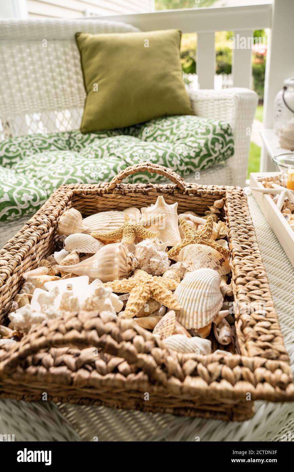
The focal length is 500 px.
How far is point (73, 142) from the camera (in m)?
2.07
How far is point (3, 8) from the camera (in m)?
2.31
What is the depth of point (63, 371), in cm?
64.3
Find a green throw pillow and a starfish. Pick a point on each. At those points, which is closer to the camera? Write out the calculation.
Green throw pillow: at (131, 78), depth ≈ 200.8 cm
Starfish: at (145, 291), depth ≈ 81.2 cm
Depths: 81.2 < 200.8
Answer: starfish
